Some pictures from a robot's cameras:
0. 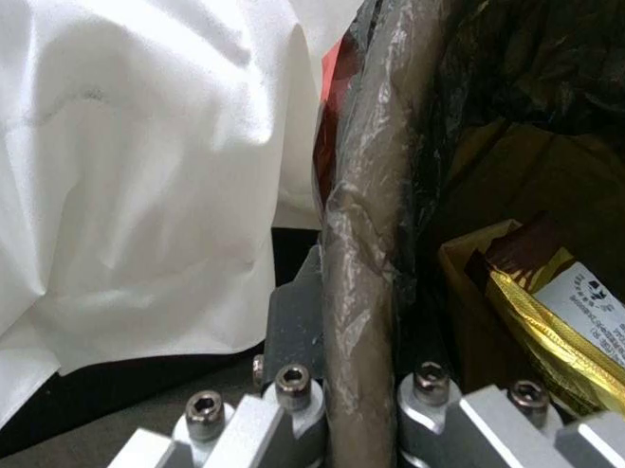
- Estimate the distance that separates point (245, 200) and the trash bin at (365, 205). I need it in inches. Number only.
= 4.9
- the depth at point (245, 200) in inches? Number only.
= 8.7
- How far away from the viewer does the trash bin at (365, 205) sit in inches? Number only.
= 4.1
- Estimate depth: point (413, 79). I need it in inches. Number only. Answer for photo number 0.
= 4.2
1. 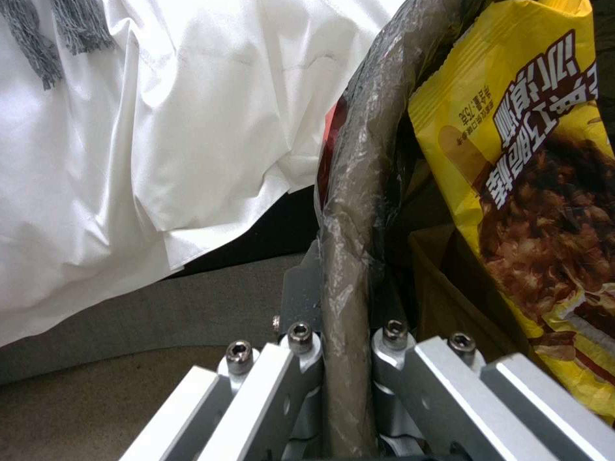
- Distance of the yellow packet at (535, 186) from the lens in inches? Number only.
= 5.0
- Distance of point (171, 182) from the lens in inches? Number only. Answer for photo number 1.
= 10.5
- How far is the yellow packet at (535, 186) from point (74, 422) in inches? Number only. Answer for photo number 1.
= 26.4
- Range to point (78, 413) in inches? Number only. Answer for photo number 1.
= 20.9
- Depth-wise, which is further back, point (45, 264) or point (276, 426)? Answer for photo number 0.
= point (45, 264)
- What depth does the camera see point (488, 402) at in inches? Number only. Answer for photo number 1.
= 2.8
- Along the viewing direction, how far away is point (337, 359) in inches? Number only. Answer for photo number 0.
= 3.9
